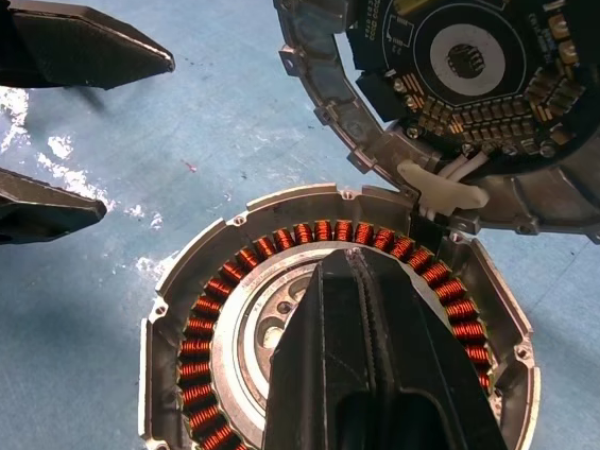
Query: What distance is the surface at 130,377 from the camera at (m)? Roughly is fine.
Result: 0.14 metres from the camera.
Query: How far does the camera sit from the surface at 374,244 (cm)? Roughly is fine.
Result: I'd estimate 12 centimetres.
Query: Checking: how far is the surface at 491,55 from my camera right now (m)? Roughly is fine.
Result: Close to 0.08 metres.
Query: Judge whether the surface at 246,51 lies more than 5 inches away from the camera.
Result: yep
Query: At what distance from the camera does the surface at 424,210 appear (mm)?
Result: The surface at 424,210 sits about 120 millimetres away.
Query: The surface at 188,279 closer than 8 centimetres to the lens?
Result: nope
